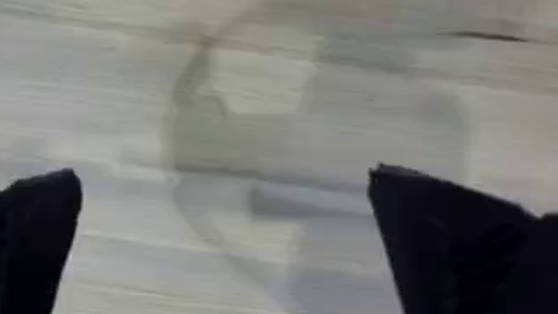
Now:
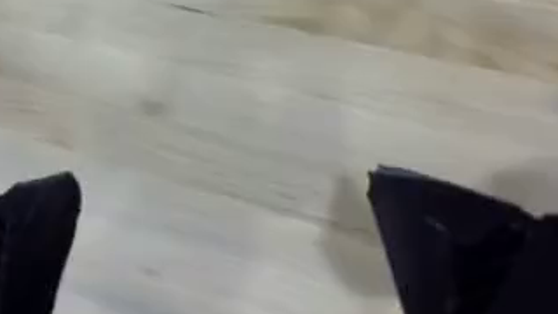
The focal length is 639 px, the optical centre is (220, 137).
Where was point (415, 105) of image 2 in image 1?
out of view
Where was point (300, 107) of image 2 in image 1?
out of view
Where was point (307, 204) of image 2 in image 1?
[100, 11]
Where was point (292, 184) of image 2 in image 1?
out of view
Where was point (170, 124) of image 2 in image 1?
out of view
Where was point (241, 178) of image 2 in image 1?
out of view
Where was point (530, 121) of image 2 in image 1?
out of view
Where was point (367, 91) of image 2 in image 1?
out of view
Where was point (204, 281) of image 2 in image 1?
[0, 112]
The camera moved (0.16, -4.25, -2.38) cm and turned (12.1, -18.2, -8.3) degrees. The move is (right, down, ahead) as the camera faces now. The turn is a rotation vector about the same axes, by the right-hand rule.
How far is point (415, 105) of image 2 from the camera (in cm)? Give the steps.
Same point in image 1: out of view, so can't triangulate
Estimated depth ≈ 44.9 cm
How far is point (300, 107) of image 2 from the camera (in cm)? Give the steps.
Same point in image 1: out of view, so can't triangulate
Estimated depth ≈ 47.5 cm
